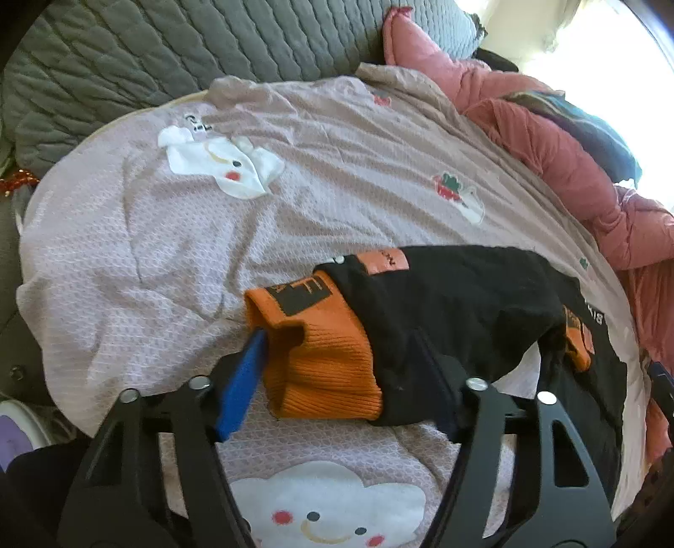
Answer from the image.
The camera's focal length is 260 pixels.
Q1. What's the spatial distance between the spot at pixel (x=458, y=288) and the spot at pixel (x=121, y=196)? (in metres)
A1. 0.265 meters

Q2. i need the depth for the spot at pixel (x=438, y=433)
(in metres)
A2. 0.115 meters

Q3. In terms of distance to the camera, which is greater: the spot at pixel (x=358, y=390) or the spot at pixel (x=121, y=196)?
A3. the spot at pixel (x=121, y=196)

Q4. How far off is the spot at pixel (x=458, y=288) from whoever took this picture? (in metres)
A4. 0.189 meters

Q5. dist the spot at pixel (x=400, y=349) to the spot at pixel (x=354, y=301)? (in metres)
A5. 0.037 meters

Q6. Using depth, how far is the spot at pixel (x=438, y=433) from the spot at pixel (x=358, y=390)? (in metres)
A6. 0.058 meters

